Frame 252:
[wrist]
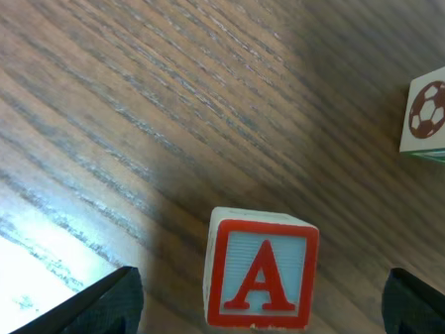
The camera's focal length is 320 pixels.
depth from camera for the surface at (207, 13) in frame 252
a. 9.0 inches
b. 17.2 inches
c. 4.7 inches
c
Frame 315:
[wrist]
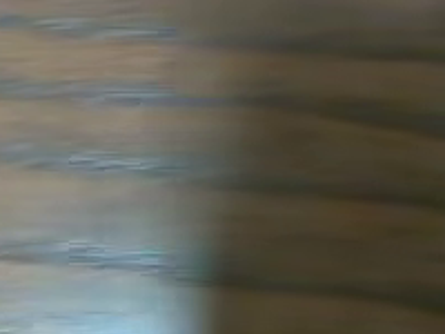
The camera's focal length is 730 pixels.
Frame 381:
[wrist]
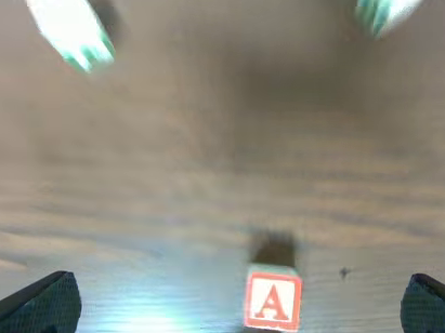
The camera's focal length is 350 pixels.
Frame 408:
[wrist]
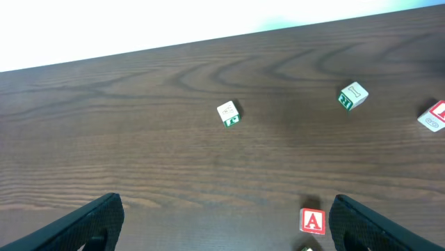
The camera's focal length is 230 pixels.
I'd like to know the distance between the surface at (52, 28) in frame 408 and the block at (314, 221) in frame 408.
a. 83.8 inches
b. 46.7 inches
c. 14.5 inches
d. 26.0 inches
d
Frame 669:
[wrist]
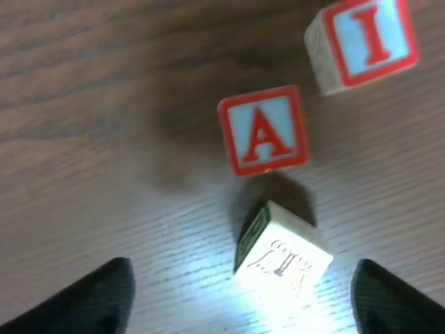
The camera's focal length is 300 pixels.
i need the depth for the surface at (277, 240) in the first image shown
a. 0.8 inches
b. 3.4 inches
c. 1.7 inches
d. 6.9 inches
b
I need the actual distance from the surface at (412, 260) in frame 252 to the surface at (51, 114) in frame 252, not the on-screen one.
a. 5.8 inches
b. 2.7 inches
a
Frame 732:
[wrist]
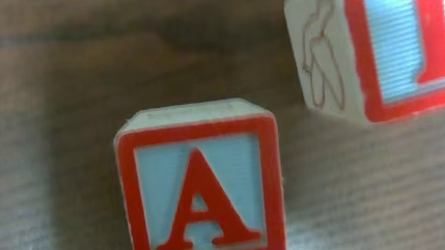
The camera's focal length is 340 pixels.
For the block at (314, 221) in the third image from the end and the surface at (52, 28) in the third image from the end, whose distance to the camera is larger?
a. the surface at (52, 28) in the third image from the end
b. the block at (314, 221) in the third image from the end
a
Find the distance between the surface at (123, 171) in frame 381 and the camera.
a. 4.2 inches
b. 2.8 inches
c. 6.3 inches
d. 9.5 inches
d
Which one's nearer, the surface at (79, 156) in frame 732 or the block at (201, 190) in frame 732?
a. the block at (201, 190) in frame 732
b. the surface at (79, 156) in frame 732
a
